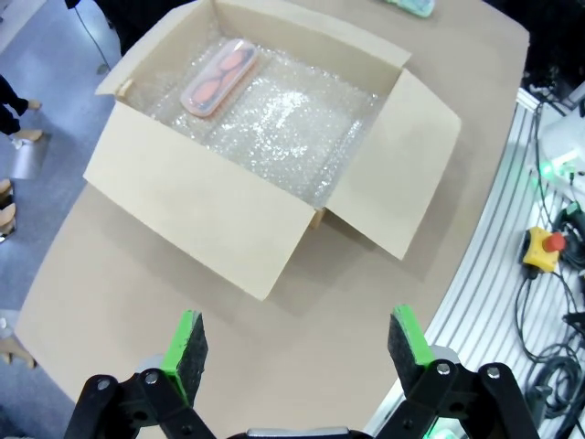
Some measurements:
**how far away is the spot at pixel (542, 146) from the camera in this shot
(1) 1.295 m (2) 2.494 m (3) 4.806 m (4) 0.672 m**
(4)

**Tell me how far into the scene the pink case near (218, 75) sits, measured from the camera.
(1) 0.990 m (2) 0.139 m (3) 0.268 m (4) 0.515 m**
(4)

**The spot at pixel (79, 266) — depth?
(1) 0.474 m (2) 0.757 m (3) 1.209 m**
(1)

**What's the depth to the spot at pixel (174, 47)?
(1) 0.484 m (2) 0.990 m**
(1)

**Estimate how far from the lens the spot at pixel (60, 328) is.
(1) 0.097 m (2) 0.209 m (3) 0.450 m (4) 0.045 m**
(3)

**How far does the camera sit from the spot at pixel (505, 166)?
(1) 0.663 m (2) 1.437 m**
(1)

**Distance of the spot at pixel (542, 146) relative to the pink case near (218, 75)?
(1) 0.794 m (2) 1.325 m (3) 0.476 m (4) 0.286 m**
(1)

